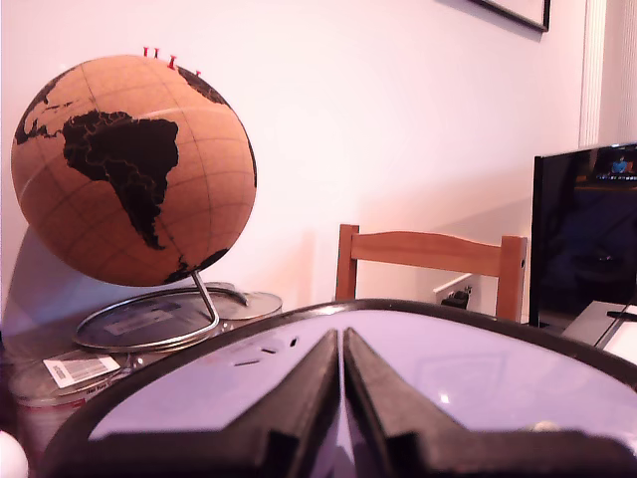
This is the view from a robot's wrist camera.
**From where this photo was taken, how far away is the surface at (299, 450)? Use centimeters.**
7.4 cm.

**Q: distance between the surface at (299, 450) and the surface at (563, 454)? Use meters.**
0.040 m.

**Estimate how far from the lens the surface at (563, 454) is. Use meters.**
0.053 m.

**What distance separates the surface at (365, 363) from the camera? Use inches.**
4.2 in.

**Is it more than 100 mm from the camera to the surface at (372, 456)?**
No.

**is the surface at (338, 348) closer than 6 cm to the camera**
No.

